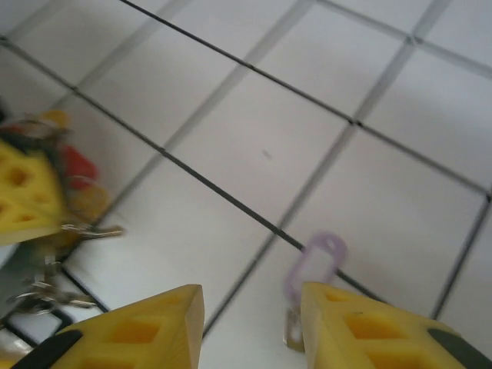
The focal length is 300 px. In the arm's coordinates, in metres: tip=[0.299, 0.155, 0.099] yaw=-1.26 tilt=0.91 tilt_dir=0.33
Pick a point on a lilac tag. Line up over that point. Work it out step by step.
Lilac tag: at (313, 265)
Spot straight below the gripper: (256, 314)
Error right in the image ~ 0.035 m
Error up in the image ~ 0.028 m
Image right, in the arm's axes = (cos(yaw), sin(yaw)) = (cos(-1.26), sin(-1.26)) = (0.306, -0.952)
Image up, in the arm's axes = (-sin(yaw), cos(yaw)) = (0.952, 0.306)
Move = error right * image right + error up * image up = 0.035 * (0.306, -0.952) + 0.028 * (0.952, 0.306) = (0.037, -0.025) m
Target = tip + move = (0.299, 0.155) + (0.037, -0.025) = (0.336, 0.130) m
Distance to move = sqrt(0.037**2 + (-0.025)**2) = 0.045 m
Lined up before moving (within 0.02 m)? 0.045 >= 0.02, so no
